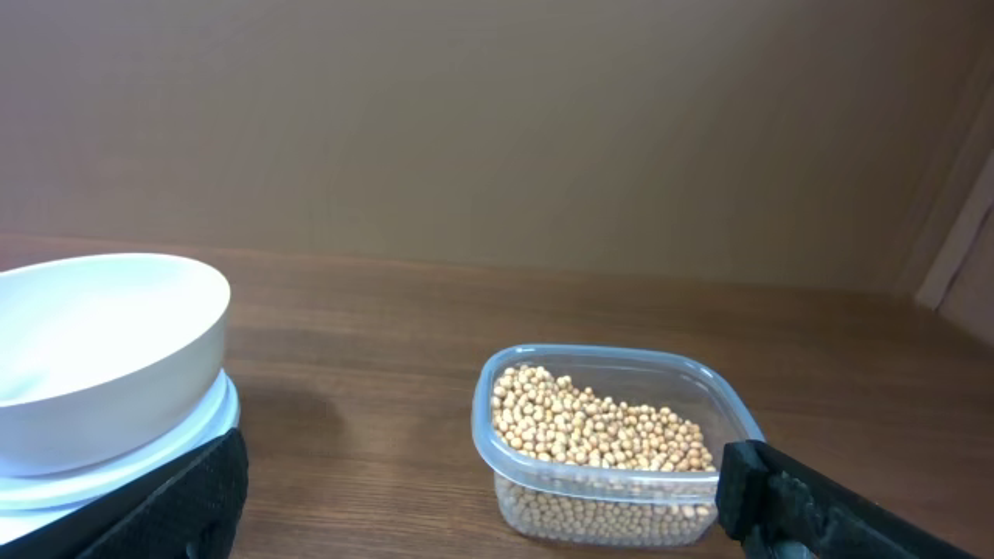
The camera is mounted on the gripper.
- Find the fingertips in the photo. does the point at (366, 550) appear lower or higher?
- lower
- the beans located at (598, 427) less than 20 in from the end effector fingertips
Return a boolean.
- true
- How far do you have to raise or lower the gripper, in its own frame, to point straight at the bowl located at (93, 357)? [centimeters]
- down by 12.1 cm
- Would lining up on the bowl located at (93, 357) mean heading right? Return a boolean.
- false
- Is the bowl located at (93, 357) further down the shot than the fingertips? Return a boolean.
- false
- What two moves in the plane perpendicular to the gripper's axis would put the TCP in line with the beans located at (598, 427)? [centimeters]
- right by 6.5 cm, down by 14.3 cm
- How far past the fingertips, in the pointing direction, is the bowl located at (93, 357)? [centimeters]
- 21.6 cm
